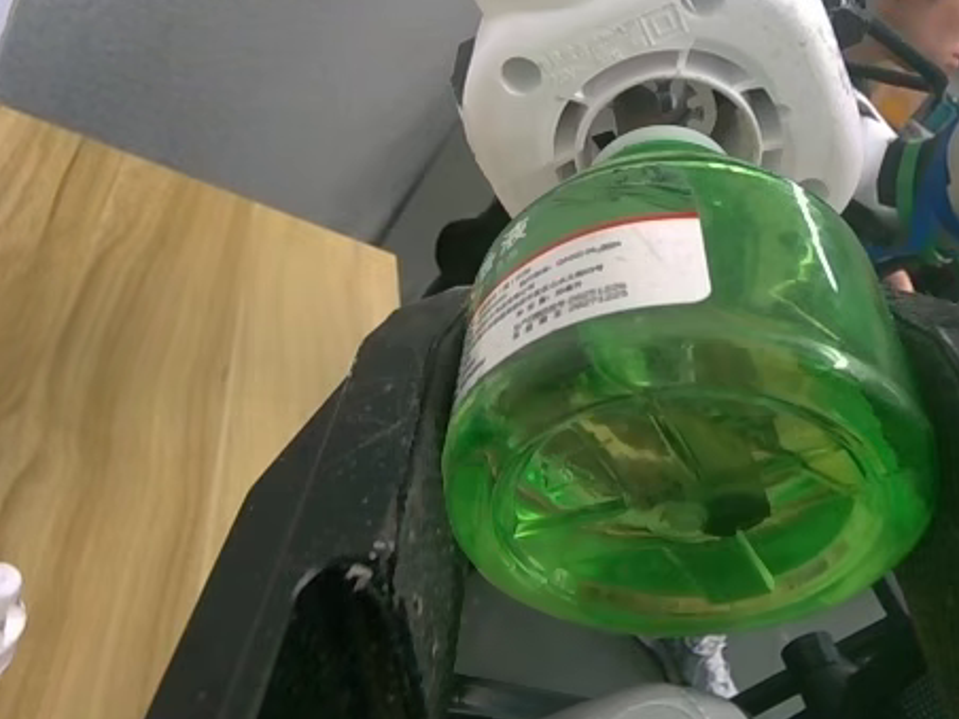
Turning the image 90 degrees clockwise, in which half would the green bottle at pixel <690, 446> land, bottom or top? Bottom.
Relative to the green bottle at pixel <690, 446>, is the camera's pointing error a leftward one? Yes.
